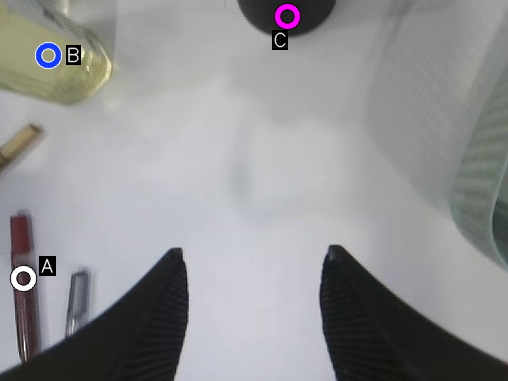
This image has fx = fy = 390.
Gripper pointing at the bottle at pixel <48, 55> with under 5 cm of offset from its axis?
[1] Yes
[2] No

[2] No

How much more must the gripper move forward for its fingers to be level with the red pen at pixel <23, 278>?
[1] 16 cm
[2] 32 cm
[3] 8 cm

[1] 16 cm

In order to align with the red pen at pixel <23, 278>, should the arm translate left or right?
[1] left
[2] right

[1] left

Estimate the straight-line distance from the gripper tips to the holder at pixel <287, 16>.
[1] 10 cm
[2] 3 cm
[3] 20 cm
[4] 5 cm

[3] 20 cm

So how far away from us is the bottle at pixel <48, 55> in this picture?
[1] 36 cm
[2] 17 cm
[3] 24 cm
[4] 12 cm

[3] 24 cm

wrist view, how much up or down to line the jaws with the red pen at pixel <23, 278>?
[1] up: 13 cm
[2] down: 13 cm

[2] down: 13 cm

